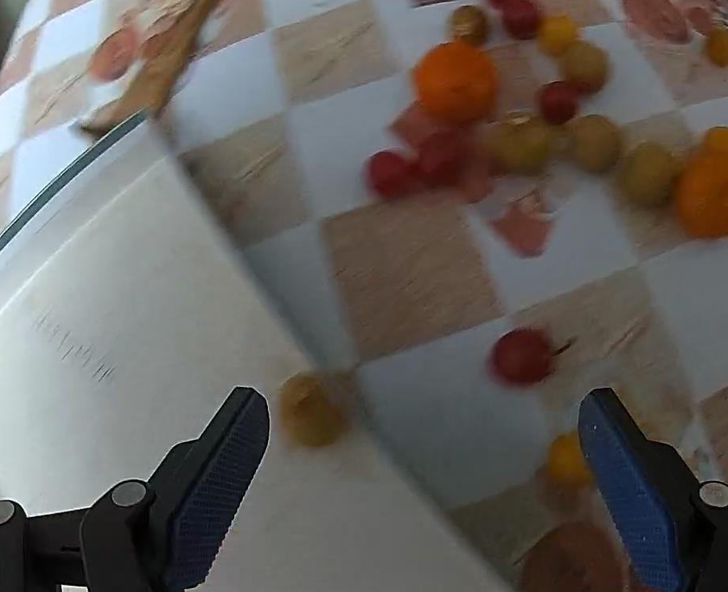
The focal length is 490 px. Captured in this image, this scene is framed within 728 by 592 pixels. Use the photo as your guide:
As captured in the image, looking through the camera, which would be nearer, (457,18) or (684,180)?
(684,180)

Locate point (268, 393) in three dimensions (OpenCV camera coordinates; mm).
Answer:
(-39, 39, 194)

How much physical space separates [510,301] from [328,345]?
7.6cm

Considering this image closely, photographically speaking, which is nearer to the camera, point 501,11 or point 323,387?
point 323,387

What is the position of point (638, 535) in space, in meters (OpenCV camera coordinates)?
(0.048, 0.045, 0.072)

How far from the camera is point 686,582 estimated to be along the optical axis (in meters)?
0.053

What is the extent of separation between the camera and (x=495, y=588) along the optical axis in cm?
16.1

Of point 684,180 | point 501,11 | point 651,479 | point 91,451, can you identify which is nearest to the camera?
point 651,479

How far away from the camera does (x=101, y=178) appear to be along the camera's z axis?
0.709ft

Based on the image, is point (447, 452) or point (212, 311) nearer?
point (447, 452)

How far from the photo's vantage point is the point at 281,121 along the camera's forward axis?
23.4 cm

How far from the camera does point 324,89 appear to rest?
0.235 meters

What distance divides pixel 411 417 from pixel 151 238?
0.145m

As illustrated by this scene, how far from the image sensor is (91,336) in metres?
0.212

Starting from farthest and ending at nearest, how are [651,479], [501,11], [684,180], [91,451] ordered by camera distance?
[501,11], [91,451], [684,180], [651,479]

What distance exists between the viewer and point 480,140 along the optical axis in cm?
21.3

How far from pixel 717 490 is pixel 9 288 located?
0.304m

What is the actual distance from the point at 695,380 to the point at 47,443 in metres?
0.299

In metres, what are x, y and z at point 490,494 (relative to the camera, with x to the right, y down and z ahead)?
(0.047, 0.077, 0.175)

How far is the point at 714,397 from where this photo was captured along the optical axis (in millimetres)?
166

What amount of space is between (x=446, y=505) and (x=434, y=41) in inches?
8.73

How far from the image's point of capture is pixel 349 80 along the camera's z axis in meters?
0.234

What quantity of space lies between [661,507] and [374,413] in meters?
0.133
